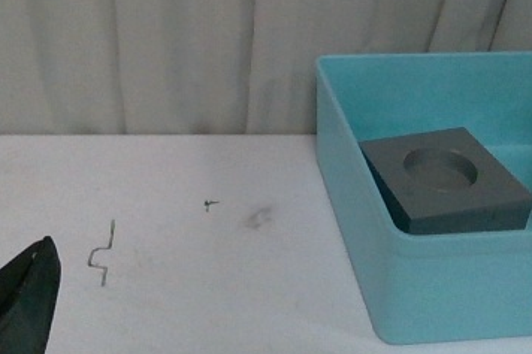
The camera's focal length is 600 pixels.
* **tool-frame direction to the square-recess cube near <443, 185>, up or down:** down
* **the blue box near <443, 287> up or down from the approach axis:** down
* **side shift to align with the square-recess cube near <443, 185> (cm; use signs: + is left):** -14
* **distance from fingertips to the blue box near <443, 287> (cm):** 29
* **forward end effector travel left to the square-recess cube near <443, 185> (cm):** 26
